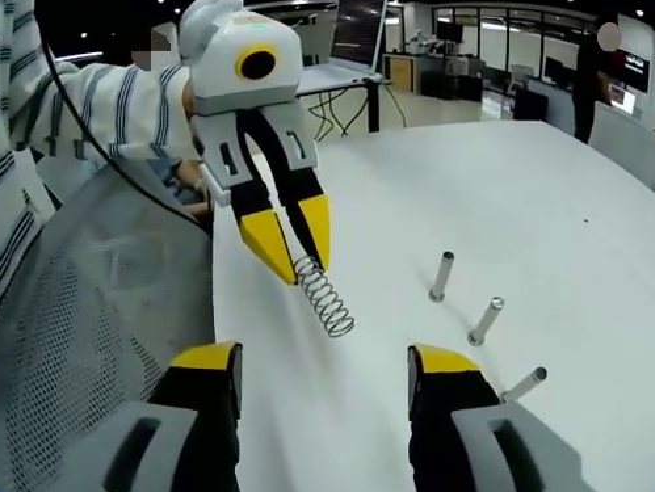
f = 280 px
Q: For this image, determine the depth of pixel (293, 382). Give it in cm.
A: About 21.5 cm.
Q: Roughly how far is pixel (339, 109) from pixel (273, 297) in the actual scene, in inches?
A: Roughly 133.6 in in a straight line.
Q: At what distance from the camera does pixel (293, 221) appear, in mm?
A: I'd say 182 mm.
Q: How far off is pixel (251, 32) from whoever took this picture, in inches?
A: The camera is 4.8 in from pixel (251, 32).
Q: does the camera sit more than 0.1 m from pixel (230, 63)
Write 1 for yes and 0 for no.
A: 1
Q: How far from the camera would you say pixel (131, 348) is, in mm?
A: 193 mm or so.
